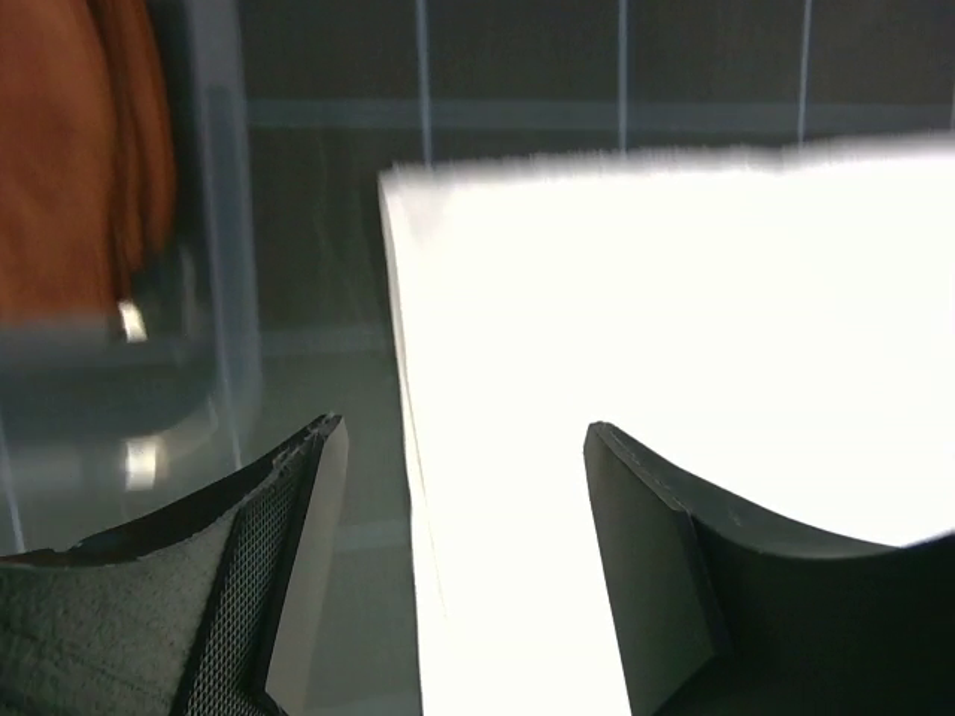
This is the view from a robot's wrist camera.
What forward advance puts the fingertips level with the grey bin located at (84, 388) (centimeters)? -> 8.7
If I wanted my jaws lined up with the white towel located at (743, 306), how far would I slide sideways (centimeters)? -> 15.9 right
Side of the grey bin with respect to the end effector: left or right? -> left
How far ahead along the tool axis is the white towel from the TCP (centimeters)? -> 15.9
